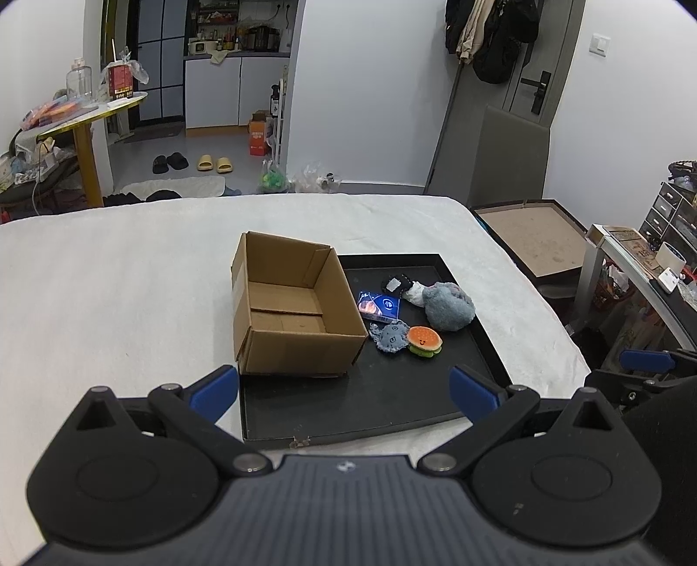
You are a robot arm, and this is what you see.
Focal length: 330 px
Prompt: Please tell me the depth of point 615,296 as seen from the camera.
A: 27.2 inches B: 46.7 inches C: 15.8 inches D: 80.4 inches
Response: A

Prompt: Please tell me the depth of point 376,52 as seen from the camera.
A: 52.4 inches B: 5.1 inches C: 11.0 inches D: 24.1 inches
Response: A

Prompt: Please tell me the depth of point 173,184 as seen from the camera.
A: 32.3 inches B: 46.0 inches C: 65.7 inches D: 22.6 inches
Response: C

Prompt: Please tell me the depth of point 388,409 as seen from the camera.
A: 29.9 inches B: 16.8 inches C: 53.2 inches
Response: B

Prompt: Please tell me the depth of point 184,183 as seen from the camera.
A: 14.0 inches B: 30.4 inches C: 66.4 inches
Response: C

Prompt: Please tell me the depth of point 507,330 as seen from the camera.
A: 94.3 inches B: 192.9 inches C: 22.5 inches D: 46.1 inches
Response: C

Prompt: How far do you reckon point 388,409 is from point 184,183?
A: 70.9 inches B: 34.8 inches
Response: A

